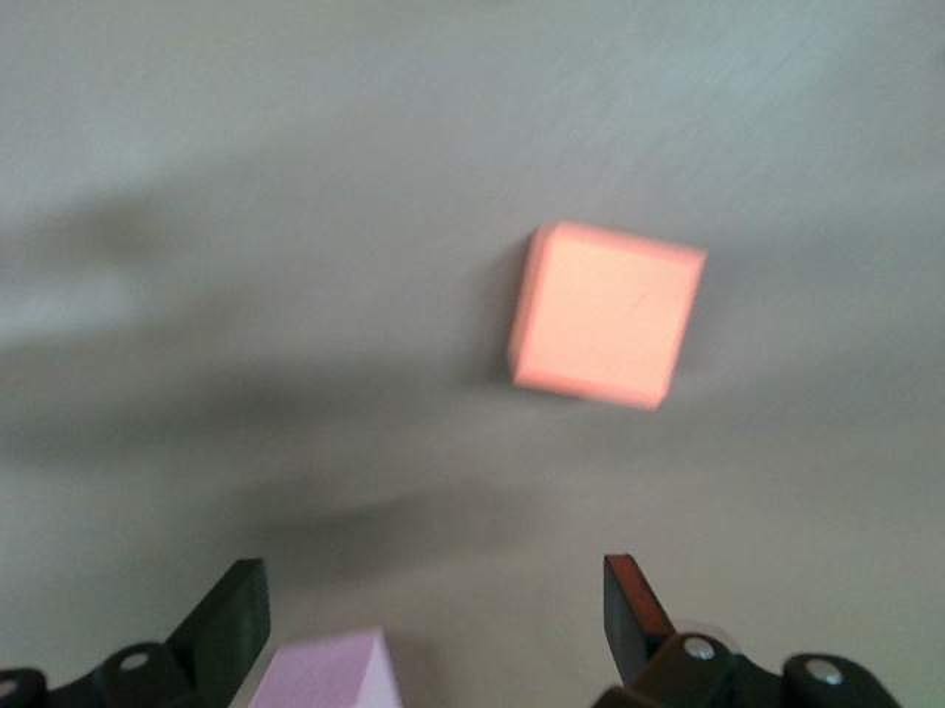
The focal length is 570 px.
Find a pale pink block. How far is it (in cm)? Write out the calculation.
Location: (346, 657)
Edges: (267, 668), (390, 668)
Size in pixels = 390 - 267 = 123 px
Physical size ≈ 6.6 cm
Distance = focal length × physical size / size in pixels = 570 × 6.6 / 123 = 30.6 cm
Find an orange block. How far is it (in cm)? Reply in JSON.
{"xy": [609, 295], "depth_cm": 21.2}
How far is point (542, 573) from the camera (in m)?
0.307
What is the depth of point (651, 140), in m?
0.264
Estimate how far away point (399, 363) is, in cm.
28.6
